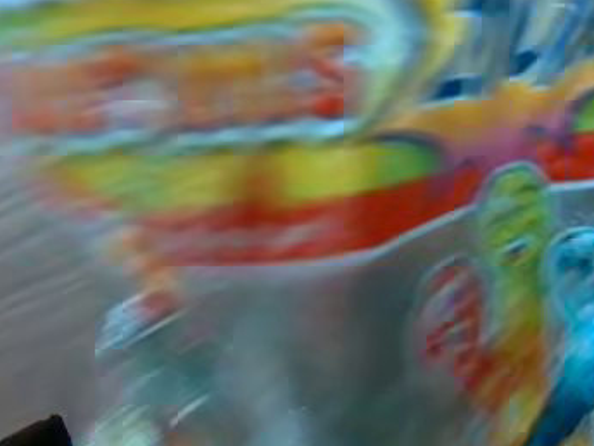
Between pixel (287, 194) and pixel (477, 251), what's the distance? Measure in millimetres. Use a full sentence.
As the crow flies, pixel (287, 194) to pixel (477, 251) is 41 millimetres.
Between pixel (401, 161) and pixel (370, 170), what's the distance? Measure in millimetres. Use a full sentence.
As the crow flies, pixel (401, 161) to pixel (370, 170) is 7 millimetres.
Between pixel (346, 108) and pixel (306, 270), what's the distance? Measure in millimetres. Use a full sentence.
As the crow flies, pixel (346, 108) to pixel (306, 270) is 36 millimetres.
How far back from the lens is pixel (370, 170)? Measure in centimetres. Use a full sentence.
Pixel (370, 170) is at a depth of 11.3 centimetres.
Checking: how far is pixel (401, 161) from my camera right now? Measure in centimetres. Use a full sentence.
Relative to the camera, pixel (401, 161) sits at a depth of 11.1 centimetres.
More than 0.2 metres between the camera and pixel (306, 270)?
no
